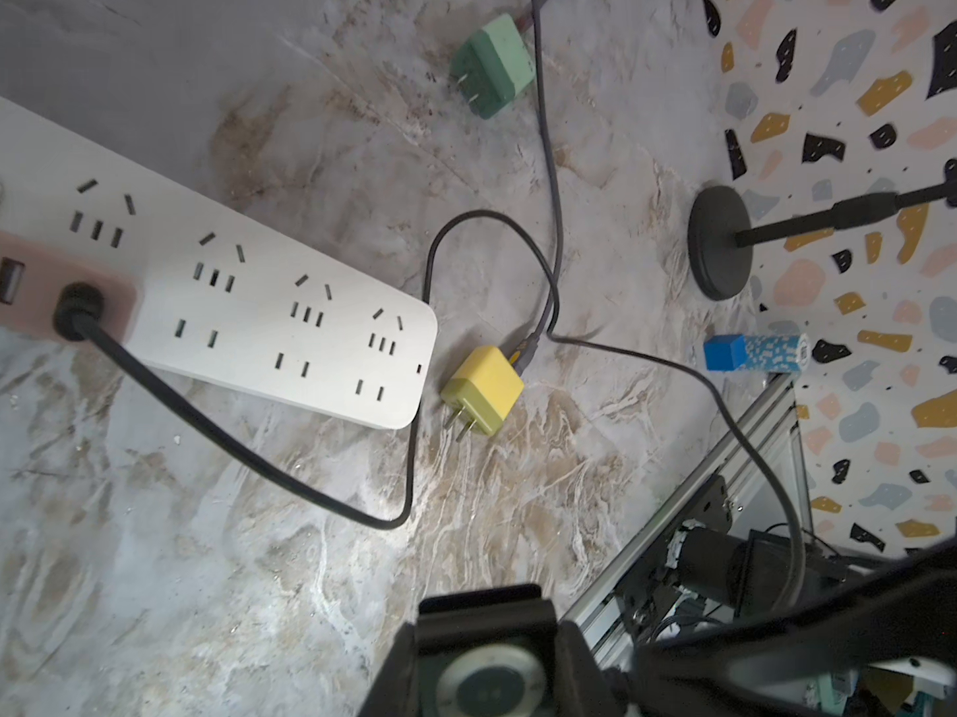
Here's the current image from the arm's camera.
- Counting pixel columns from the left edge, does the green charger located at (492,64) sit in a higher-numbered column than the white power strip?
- Yes
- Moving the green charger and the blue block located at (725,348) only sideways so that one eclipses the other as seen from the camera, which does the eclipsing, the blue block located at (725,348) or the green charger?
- The green charger
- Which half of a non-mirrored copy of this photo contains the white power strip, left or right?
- Left
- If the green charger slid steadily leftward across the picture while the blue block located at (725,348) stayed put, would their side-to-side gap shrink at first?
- No
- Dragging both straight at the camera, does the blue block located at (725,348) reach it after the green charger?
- Yes
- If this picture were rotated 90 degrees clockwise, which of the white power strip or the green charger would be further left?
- The white power strip
